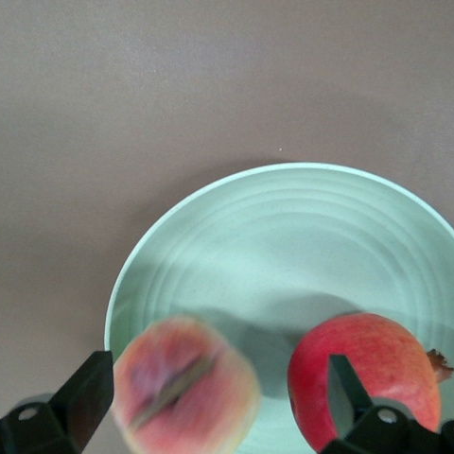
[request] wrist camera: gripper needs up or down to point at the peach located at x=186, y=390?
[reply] down
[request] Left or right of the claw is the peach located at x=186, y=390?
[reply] left
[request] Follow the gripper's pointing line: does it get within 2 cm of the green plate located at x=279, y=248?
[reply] No
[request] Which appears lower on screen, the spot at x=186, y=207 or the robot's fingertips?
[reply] The robot's fingertips
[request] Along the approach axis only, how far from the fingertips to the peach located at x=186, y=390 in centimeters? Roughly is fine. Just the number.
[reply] 2
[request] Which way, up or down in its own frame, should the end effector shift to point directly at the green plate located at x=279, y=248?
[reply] up
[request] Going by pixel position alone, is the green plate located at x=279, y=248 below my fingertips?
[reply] No
